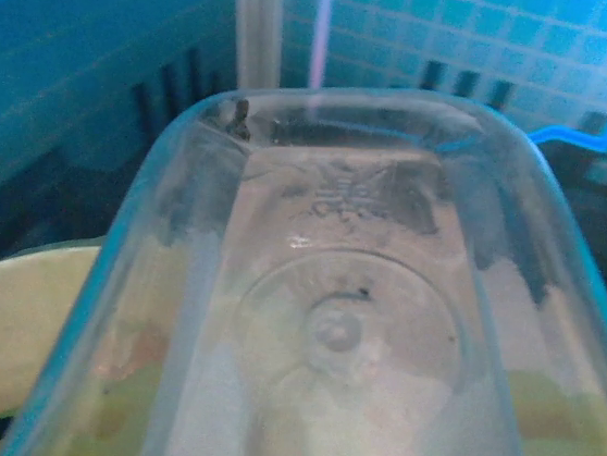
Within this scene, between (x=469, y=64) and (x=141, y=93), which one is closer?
(x=141, y=93)

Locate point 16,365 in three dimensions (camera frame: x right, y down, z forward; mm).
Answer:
(-209, 100, 315)

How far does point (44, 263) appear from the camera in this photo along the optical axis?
274mm

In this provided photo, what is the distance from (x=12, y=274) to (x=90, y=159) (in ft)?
0.48

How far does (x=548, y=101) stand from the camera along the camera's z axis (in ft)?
1.57

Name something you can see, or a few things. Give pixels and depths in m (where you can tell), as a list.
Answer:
- clear bottle (341,330)
- bin (25,319): 0.295 m

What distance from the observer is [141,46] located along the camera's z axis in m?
0.39

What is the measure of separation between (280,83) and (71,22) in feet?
1.09

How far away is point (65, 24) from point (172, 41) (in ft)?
0.42

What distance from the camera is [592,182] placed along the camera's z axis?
522mm

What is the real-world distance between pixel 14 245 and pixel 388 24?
0.45m

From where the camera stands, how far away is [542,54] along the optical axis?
0.45 metres

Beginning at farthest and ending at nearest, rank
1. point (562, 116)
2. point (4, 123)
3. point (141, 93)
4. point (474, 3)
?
point (562, 116) → point (474, 3) → point (141, 93) → point (4, 123)

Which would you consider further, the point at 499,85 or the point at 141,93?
the point at 499,85

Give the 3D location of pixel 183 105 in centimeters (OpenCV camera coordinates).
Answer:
(-13.7, -14.0, 48.4)

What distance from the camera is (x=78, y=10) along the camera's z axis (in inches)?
12.38

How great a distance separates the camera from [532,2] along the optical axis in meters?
0.42

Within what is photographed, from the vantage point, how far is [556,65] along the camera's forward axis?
45.1cm
